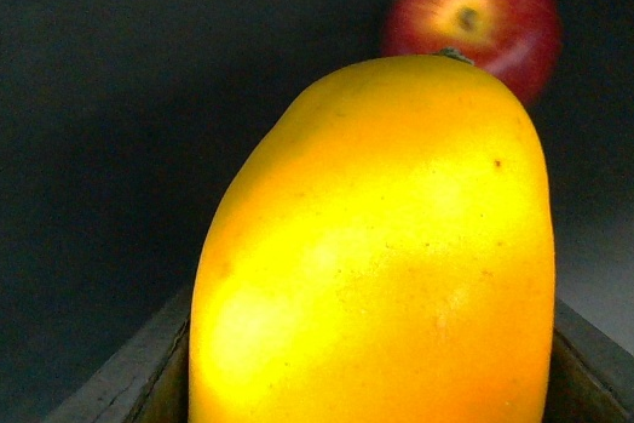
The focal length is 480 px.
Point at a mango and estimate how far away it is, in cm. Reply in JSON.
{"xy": [376, 235], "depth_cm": 6.5}
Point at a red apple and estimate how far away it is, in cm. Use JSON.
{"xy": [472, 18], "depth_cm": 21.3}
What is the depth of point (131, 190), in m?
0.30
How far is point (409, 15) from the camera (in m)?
0.22
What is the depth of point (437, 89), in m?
0.07
